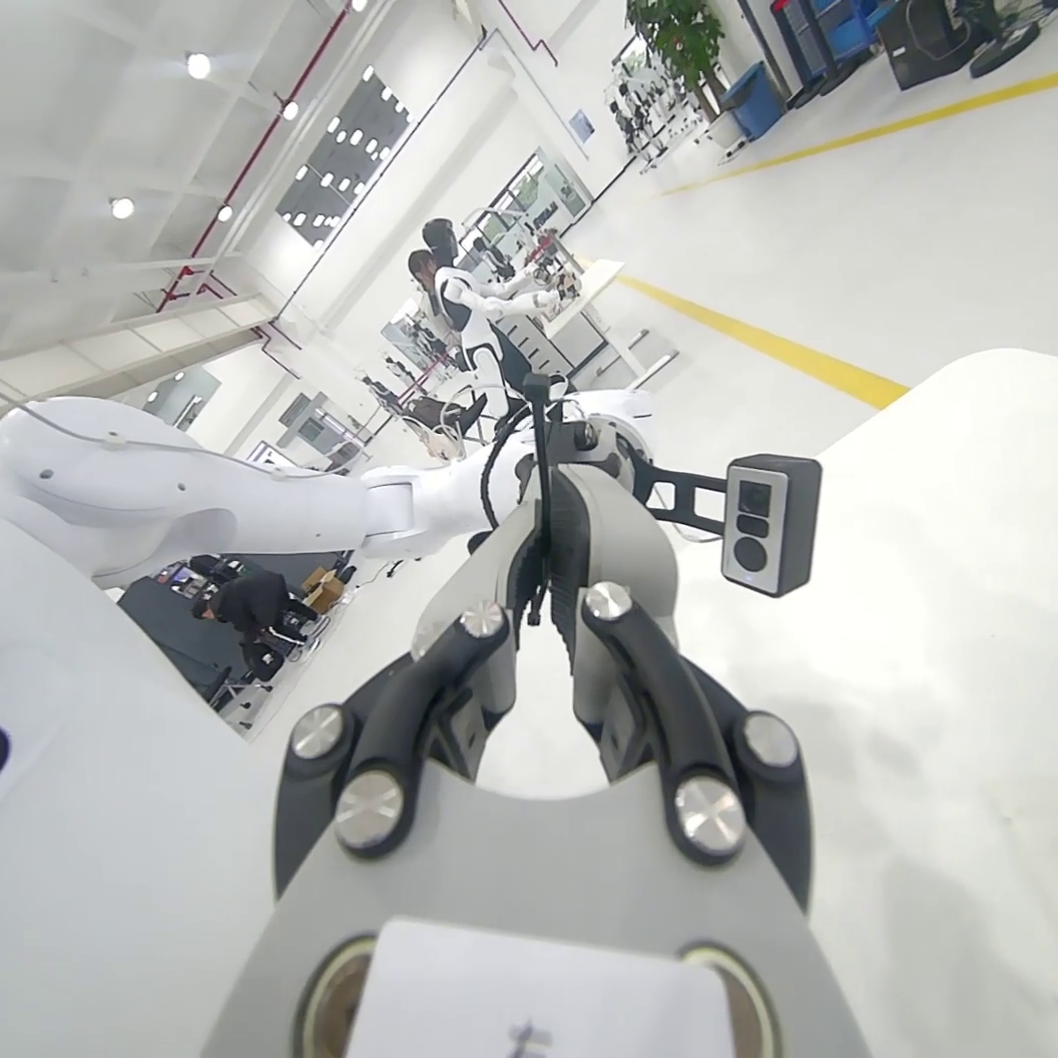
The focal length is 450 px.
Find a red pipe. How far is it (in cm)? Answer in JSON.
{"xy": [302, 78], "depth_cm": 520.9}
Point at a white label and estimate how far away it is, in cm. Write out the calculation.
Pixel: (445, 990)
Endpoints: (366, 988), (722, 988)
Apparent size = 722 − 366 = 356 px
Physical size ≈ 3.6 cm
Distance = focal length × physical size ÷ apparent size = 450 × 3.6 ÷ 356 = 4.6 cm
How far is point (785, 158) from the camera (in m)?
3.547
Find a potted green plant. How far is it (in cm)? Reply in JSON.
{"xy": [680, 31], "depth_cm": 398.0}
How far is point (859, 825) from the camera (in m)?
0.347
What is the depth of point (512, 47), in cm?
535.1
